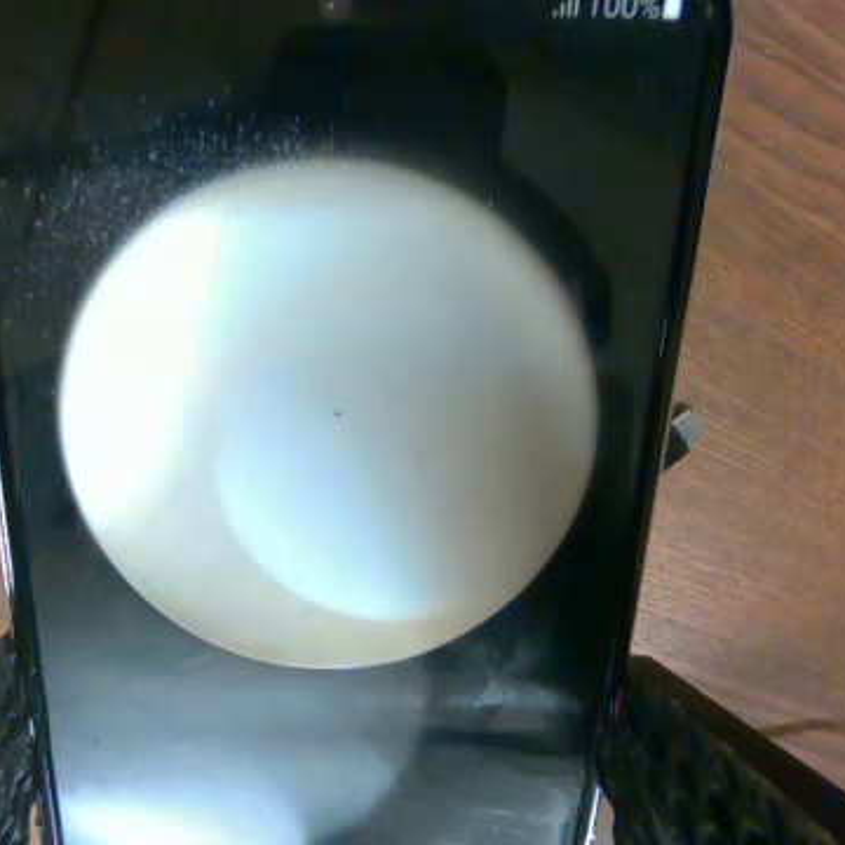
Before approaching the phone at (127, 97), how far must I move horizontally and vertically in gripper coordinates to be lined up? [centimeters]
Left by 1.8 cm / up by 6.8 cm
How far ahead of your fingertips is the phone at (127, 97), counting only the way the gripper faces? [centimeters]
0.7 cm
